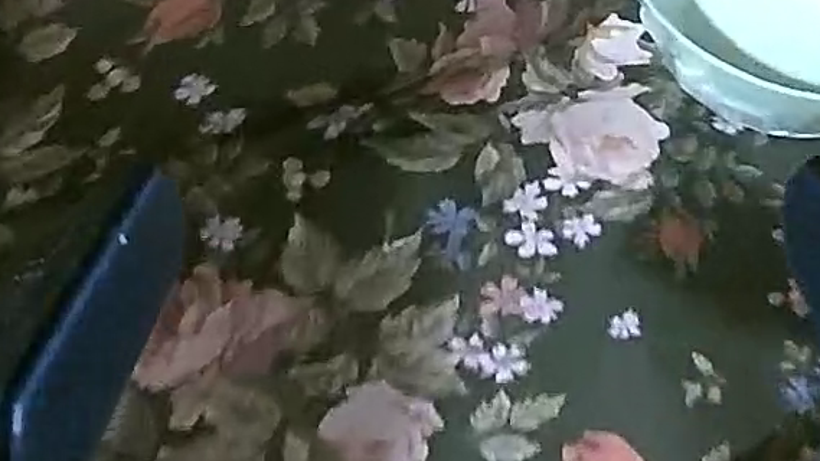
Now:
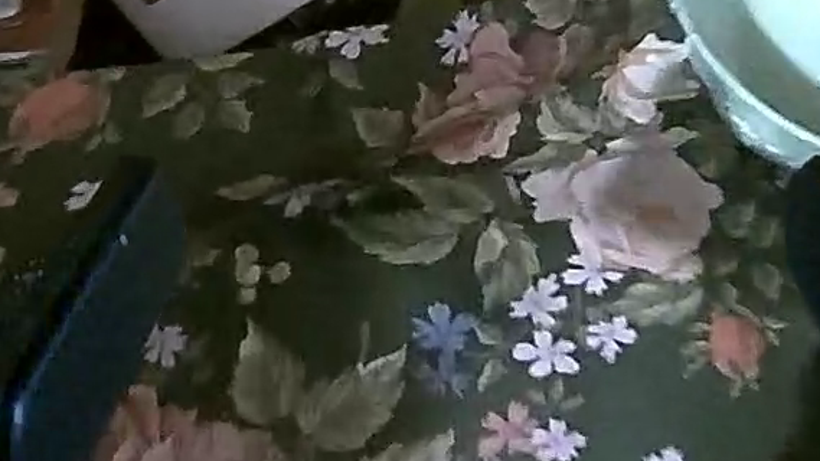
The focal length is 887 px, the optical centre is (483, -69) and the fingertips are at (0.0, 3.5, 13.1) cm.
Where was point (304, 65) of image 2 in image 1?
out of view
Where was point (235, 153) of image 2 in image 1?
[302, 64]
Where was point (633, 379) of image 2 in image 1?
[599, 261]
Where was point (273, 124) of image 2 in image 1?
[332, 42]
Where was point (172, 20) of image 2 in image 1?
out of view
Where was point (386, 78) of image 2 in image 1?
[416, 16]
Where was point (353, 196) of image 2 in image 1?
[377, 125]
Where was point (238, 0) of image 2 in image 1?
out of view
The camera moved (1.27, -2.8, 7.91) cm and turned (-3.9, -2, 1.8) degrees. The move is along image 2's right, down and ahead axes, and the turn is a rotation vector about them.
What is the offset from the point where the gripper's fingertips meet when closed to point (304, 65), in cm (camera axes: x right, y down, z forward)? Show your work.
Same point in image 1: out of view, so can't triangulate
Depth ≈ 20.6 cm
Right of the camera = (x - centre x) × depth / focal length = (304 - 483) × 20.6 / 887 = -4.2 cm
Down from the camera = (y - centre y) × depth / focal length = (65 - (-69)) × 20.6 / 887 = 3.1 cm
Offset = (right, down, depth) - fingertips = (-4.2, 3.1, 20.6) - (0.0, 3.5, 13.1) = (-4.2, -0.4, 7.5) cm
If I closed now, would that point be between the fingertips? no
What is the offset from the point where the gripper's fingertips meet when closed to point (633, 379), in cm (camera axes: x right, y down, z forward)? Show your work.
Same point in image 1: (599, 261)
Lens distortion: too large to triangulate
Depth ≈ 21.3 cm
Right of the camera ≈ 4.0 cm
Down from the camera ≈ 12.0 cm
Offset = (right, down, depth) - fingertips = (4.0, 12.0, 21.3) - (0.0, 3.5, 13.1) = (4.0, 8.5, 8.2) cm
If I closed now, would that point be between the fingertips? no
